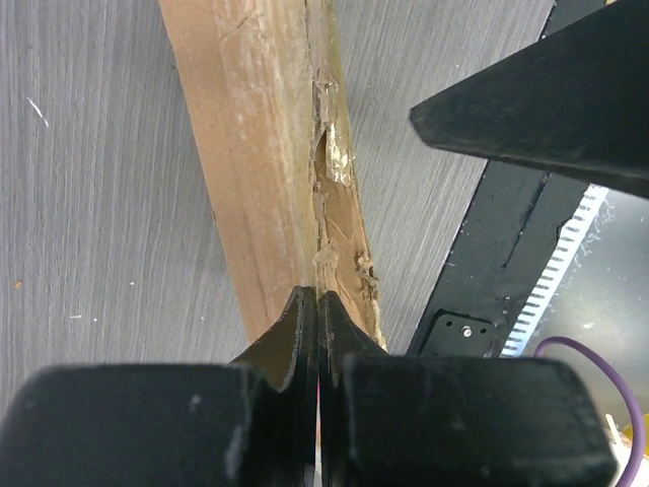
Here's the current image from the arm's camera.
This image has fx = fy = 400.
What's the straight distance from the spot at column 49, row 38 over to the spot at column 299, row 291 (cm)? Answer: 30.8 cm
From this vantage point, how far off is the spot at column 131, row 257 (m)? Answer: 0.364 m
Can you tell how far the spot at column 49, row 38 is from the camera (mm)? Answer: 295 mm
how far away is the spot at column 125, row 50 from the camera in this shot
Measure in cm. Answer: 30.2 cm
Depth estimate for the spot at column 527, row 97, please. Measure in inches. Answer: 4.5 in
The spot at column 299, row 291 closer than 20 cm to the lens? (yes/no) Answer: Yes
